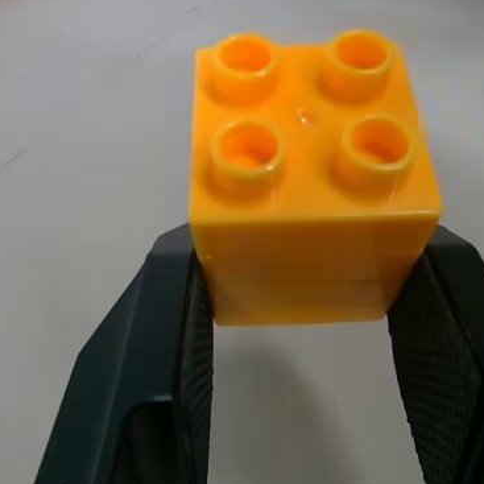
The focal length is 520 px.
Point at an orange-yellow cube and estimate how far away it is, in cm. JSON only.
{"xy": [315, 193], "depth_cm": 7.1}
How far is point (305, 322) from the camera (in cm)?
9.4
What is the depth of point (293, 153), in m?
0.07
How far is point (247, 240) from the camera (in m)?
0.07
